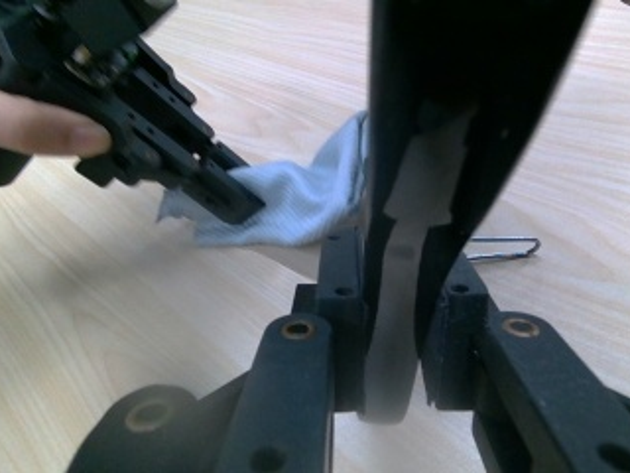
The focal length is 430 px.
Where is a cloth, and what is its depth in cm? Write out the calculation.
Position in the image: (310, 194)
Edge pixels: (262, 163), (295, 245)
Span in pixels = sqrt((295 - 262)^2 + (245 - 163)^2) = 88 px
True span: about 4.9 cm
Distance from the camera = focal length * true span / span in pixels = 430 * 4.9 / 88 = 23.9 cm
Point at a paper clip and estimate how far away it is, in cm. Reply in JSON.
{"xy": [514, 255], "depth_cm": 21.2}
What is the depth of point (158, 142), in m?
0.204
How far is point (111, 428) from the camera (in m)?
0.053
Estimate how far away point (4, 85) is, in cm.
16.4
